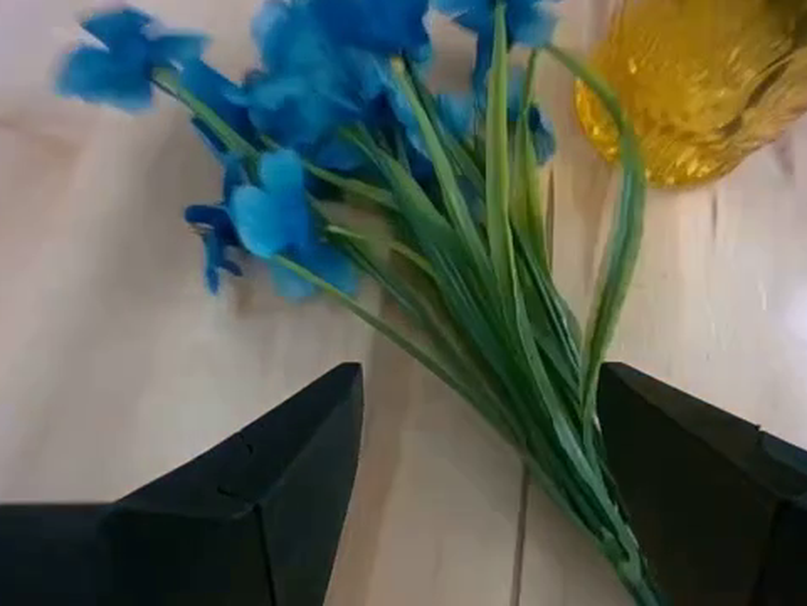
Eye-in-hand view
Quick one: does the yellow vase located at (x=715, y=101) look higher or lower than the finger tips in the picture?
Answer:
higher
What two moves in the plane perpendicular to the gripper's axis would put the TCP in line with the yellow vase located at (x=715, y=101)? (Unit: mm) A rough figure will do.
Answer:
right by 62; up by 54
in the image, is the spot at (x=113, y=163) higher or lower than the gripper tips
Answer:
higher
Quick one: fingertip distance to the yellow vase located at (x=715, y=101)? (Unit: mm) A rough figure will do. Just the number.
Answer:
101
